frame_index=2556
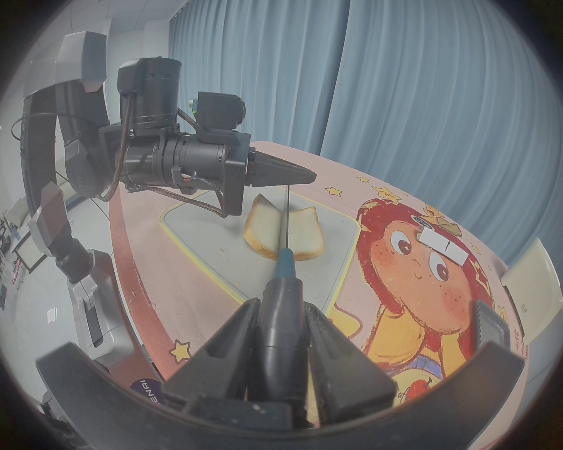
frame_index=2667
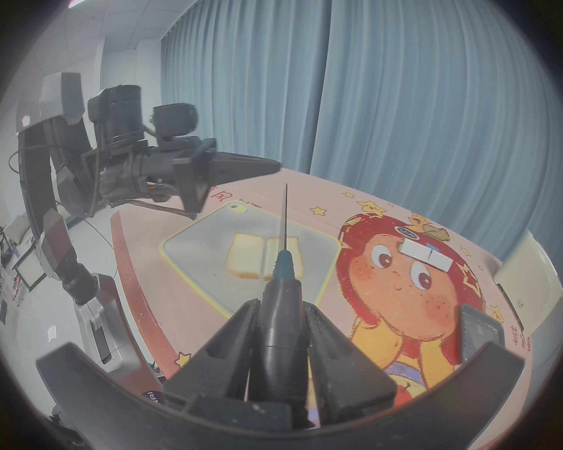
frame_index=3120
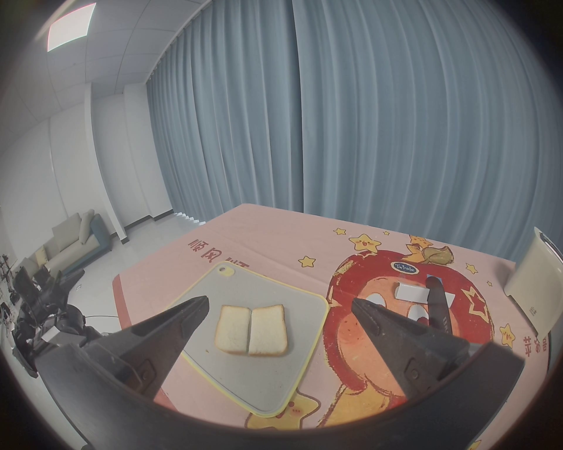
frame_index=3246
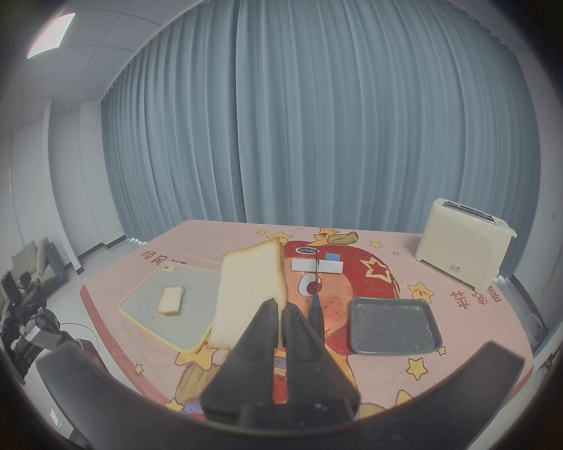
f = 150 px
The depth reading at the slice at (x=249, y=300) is 0.092 metres.
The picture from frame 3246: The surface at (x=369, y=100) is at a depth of 0.669 metres.
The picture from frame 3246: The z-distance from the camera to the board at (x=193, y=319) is 0.223 metres.
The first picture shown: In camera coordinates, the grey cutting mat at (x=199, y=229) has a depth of 0.184 metres.
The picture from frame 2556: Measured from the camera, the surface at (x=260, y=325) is 0.065 metres away.
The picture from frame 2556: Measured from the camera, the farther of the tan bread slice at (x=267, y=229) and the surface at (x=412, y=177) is the surface at (x=412, y=177).
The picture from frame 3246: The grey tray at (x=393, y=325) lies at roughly 0.187 metres from the camera.
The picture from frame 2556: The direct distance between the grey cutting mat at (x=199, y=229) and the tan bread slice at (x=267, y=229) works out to 0.091 metres.
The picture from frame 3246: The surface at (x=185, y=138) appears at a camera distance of 1.098 metres.
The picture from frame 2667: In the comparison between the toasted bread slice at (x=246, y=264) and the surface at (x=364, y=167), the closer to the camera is the toasted bread slice at (x=246, y=264).
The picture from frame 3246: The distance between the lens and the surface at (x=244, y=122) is 0.894 metres.
